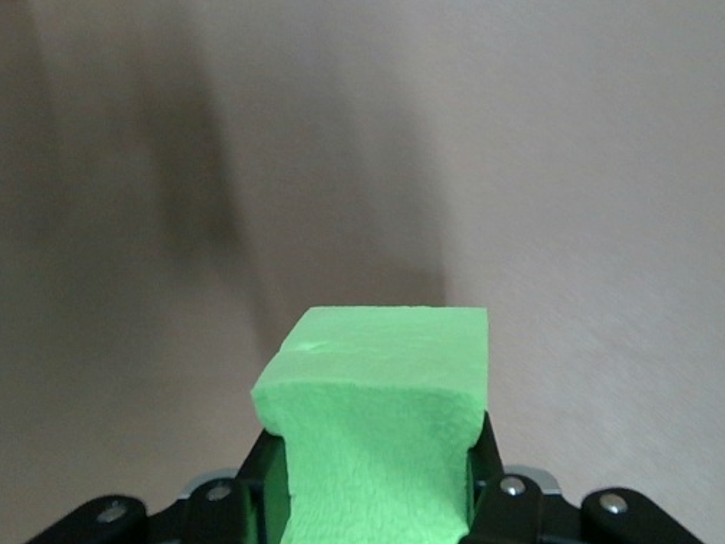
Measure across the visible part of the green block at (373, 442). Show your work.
Actual span ~ 4.6 cm
Edge pixels: (286, 442), (473, 442)
Span in the image = 473 - 286 = 187 px
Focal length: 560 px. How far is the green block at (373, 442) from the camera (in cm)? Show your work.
Depth = focal length * actual span / span in the image = 560 * 4.6 / 187 = 13.8 cm
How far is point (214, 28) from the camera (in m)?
0.233
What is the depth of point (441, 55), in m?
0.227
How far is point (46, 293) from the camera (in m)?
0.241
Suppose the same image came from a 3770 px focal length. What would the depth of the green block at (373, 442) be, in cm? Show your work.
Depth = focal length * actual span / span in the image = 3770 * 4.6 / 187 = 92.7 cm
